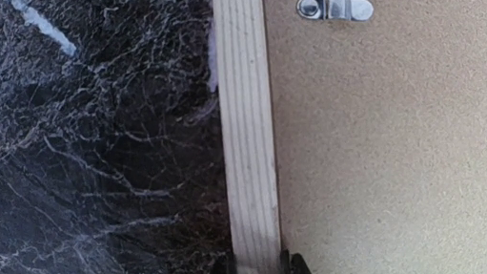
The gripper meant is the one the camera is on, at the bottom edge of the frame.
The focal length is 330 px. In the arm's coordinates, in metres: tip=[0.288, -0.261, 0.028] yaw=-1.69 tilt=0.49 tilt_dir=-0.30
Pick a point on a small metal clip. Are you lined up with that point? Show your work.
Small metal clip: pixel (330, 7)
Going straight down, the gripper lands at: (257, 256)
Gap right in the image ≈ 0.024 m
Gap up in the image ≈ 0.082 m
Image right, in the arm's axes = (cos(yaw), sin(yaw)) = (cos(-1.69), sin(-1.69)) = (-0.119, -0.993)
Image up, in the arm's axes = (-sin(yaw), cos(yaw)) = (0.993, -0.119)
Move = gap right × image right + gap up × image up = 0.024 × (-0.119, -0.993) + 0.082 × (0.993, -0.119) = (0.079, -0.034) m
Goal = tip + move = (0.288, -0.261) + (0.079, -0.034) = (0.367, -0.295) m
Length of the move = √(0.079² + (-0.034)²) = 0.086 m
Lined up (within 0.02 m)? 0.086 ≥ 0.02, so no
